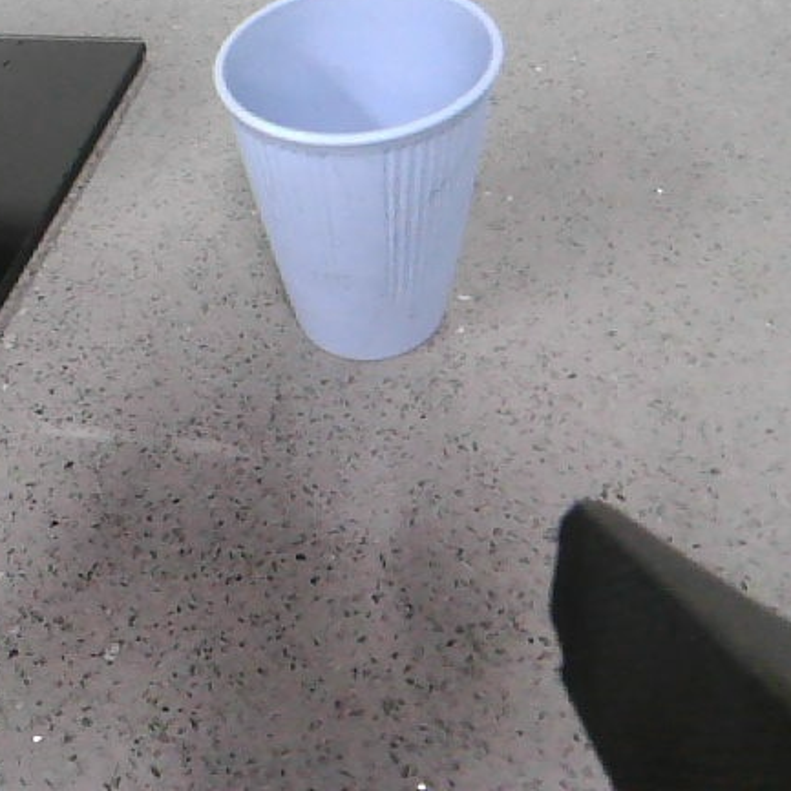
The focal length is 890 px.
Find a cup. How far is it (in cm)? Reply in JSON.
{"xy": [353, 86], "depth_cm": 30.3}
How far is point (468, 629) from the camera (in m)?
0.252
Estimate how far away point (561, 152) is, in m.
0.384
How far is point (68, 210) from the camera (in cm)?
39.9
